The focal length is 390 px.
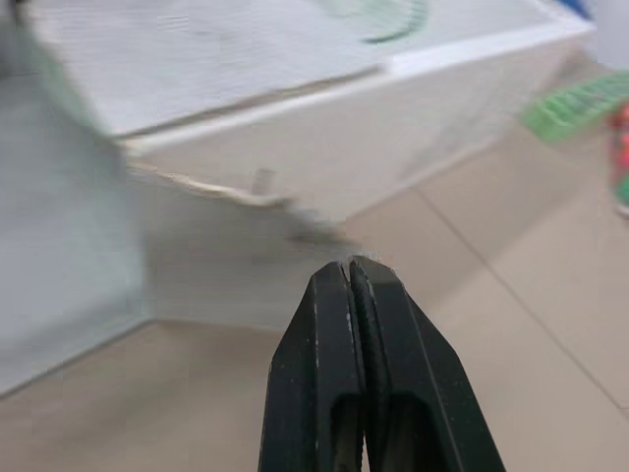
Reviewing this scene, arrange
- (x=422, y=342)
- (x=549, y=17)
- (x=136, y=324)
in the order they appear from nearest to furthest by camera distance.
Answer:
(x=422, y=342), (x=136, y=324), (x=549, y=17)

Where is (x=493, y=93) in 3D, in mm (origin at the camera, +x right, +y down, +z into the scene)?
(82, -67, 174)

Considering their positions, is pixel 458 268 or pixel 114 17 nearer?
pixel 114 17

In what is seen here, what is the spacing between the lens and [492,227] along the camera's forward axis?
20.7 centimetres

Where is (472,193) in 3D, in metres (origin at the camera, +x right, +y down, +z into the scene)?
(0.090, -0.027, 0.217)

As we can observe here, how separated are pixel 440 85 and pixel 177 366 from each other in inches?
5.26

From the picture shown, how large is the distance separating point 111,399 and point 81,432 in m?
0.011

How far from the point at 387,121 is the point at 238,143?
0.061m

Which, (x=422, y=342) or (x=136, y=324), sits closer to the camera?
(x=422, y=342)

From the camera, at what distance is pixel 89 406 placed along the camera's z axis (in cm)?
11.6

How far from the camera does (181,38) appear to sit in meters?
0.098

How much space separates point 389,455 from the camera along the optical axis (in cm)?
6.2

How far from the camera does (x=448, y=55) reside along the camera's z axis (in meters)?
0.132

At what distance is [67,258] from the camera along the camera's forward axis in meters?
0.138

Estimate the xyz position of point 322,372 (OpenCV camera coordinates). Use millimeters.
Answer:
(1, 20, 60)

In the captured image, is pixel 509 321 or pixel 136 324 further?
pixel 509 321

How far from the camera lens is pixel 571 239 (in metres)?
0.219

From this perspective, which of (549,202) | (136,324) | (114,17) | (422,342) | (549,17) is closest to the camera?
(422,342)

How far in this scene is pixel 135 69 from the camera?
0.290ft

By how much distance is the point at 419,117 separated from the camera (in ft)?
0.481

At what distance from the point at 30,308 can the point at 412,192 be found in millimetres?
172

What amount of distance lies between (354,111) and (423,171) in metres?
0.095

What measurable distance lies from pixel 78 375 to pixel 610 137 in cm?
37.0
